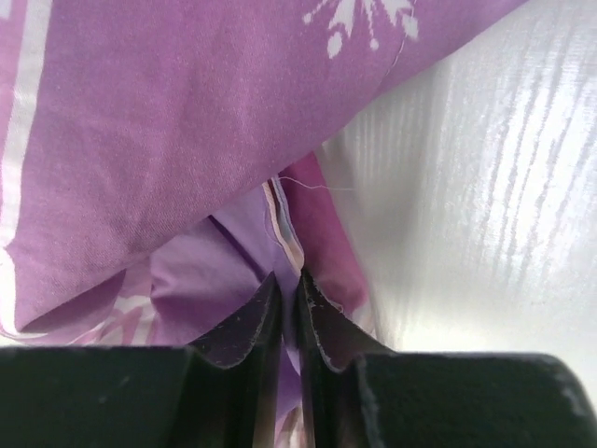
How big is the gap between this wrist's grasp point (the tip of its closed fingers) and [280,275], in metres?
0.02

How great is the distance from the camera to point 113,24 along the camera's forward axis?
7.5cm

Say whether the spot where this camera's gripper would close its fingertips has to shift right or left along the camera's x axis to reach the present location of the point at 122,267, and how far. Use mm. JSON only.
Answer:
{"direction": "left", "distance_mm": 40}

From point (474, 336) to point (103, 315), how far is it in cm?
13.6

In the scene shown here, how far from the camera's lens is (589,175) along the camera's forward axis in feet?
0.31

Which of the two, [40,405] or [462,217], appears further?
[462,217]

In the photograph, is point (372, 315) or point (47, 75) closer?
point (47, 75)

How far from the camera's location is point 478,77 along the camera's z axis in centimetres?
9.1

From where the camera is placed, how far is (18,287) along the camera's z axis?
0.282 feet

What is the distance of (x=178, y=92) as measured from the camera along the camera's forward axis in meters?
0.08

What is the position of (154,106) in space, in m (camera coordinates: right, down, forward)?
(-0.032, -0.026, 0.079)

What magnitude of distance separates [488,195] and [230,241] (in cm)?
8.5

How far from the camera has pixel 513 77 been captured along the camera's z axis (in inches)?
3.49

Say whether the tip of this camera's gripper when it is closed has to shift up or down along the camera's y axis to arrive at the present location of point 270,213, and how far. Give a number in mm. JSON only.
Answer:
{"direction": "up", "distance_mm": 25}

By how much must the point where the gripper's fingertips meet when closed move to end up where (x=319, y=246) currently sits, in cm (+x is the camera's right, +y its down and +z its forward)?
(1.1, -1.3, -2.1)

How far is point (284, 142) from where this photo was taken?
0.283 ft

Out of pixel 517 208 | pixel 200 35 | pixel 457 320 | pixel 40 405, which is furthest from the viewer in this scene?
pixel 457 320

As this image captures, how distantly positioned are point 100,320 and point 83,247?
63 millimetres

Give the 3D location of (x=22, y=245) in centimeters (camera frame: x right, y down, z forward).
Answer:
(-6.3, 0.4, 8.3)

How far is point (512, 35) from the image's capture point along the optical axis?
0.09 metres

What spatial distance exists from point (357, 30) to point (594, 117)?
0.201ft

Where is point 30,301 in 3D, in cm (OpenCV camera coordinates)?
(-6.5, 1.8, 8.8)

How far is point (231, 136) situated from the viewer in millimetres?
83

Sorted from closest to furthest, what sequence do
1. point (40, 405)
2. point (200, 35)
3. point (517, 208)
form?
point (40, 405) < point (200, 35) < point (517, 208)

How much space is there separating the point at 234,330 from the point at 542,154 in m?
0.09

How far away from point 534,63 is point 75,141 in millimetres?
107

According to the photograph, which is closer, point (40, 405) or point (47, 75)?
point (40, 405)
